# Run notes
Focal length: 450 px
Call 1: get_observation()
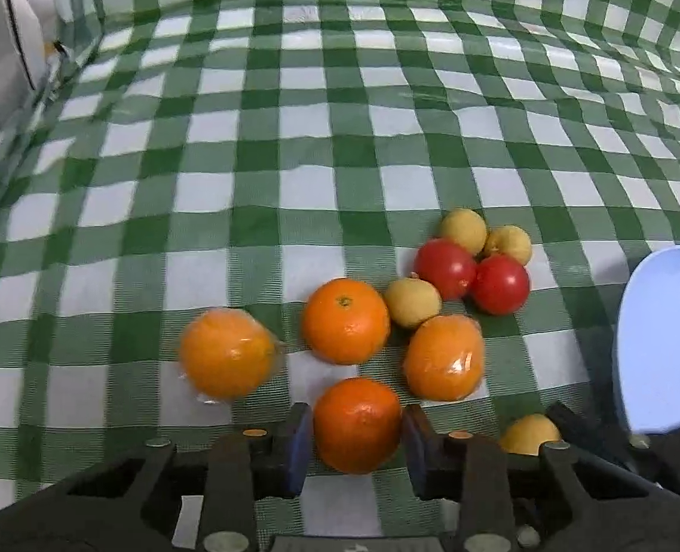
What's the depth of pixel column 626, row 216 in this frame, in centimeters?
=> 27.0
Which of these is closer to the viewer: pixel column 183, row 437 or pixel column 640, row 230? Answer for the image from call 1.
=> pixel column 183, row 437
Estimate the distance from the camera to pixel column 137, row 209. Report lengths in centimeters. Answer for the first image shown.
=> 24.3
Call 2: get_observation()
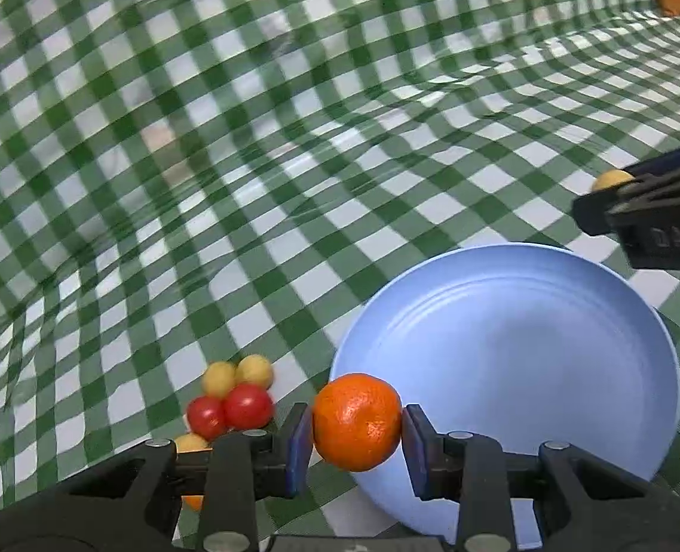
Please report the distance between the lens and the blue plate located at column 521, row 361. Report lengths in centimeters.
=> 25.2
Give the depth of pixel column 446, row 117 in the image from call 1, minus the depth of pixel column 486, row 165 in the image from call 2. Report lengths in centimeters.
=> -10.1
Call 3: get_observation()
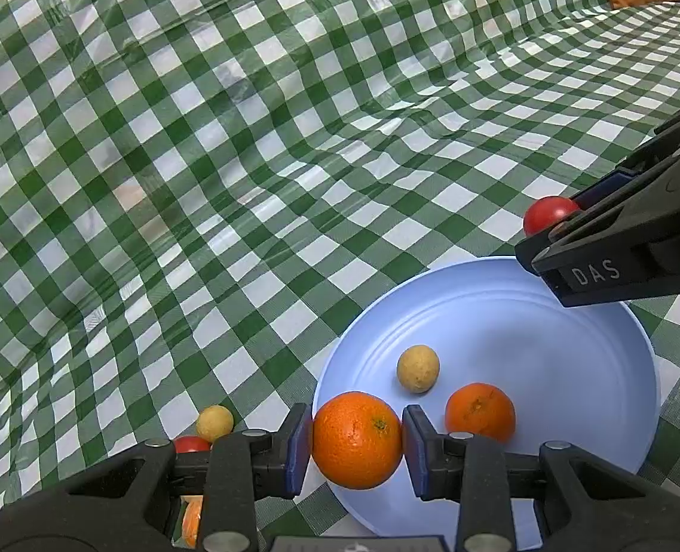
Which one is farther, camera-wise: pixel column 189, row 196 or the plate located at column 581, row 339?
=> pixel column 189, row 196
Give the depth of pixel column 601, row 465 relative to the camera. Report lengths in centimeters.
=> 7.7
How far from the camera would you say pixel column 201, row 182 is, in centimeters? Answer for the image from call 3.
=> 54.3
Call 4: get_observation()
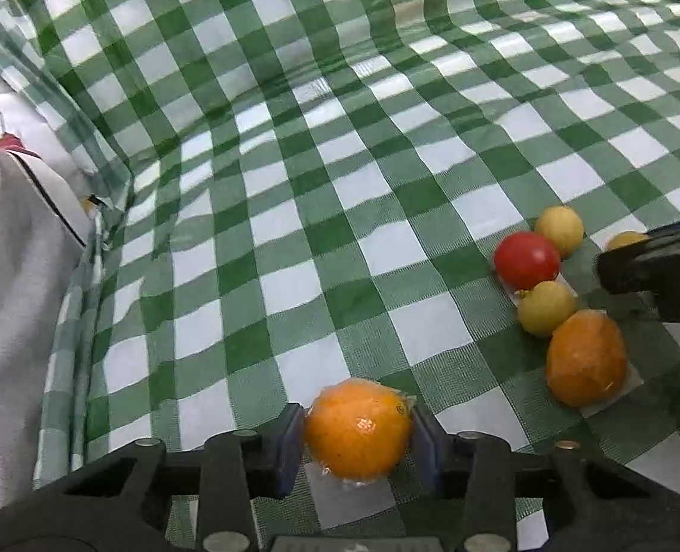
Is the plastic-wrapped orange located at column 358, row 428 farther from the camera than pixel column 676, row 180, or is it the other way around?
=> pixel column 676, row 180
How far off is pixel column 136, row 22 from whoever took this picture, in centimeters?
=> 34.6
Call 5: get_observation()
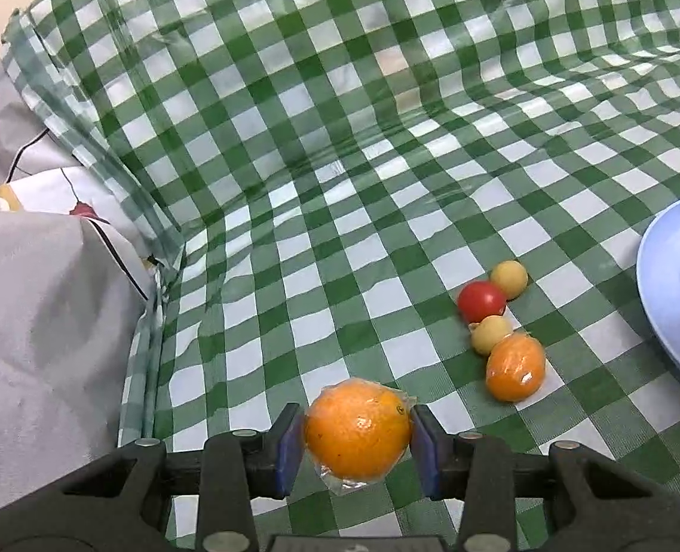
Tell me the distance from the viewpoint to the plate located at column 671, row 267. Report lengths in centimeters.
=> 25.1
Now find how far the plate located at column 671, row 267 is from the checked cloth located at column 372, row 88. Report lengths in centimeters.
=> 39.6
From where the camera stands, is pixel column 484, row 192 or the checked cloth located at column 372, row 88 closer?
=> pixel column 484, row 192
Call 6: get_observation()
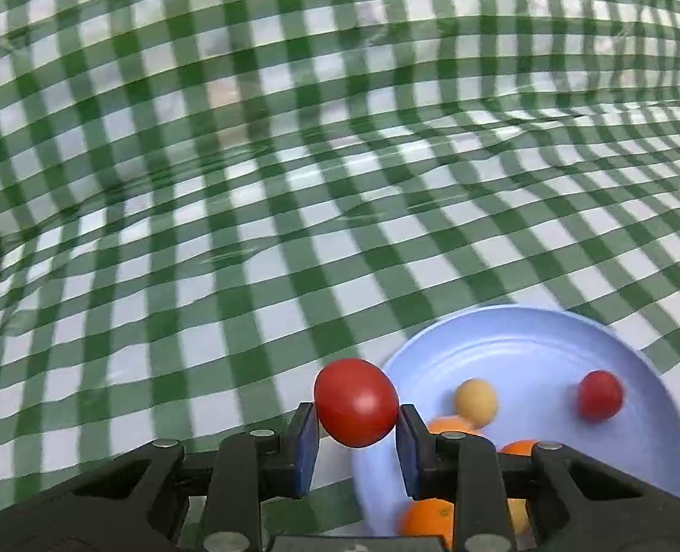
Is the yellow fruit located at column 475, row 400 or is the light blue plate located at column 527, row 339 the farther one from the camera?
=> light blue plate
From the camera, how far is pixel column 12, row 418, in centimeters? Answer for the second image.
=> 34.1
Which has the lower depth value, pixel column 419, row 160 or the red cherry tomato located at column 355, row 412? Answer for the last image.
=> red cherry tomato located at column 355, row 412
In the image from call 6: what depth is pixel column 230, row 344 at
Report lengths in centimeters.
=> 32.2
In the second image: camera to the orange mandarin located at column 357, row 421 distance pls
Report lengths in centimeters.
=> 14.8
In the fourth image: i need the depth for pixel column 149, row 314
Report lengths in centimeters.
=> 28.0
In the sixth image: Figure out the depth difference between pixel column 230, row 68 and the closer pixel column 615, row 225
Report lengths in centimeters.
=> 8.3
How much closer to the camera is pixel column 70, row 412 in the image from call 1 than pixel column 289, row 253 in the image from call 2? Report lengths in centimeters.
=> 21.5
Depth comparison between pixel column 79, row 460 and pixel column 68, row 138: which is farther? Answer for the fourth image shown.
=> pixel column 68, row 138
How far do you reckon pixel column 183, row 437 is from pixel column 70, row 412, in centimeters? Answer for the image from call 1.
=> 6.1
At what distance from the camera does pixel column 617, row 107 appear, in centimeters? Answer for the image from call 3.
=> 44.0
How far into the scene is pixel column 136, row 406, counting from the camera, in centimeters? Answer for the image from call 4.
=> 23.6
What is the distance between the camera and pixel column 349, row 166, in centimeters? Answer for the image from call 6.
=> 47.0
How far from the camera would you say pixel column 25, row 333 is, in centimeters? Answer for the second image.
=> 44.6
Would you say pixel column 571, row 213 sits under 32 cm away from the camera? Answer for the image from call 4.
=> yes
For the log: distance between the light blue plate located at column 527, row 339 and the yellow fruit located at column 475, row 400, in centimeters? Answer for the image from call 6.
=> 7.2
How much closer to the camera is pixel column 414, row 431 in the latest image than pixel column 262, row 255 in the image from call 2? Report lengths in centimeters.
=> 28.5
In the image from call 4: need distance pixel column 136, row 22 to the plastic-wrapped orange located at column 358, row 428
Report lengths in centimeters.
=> 41.6
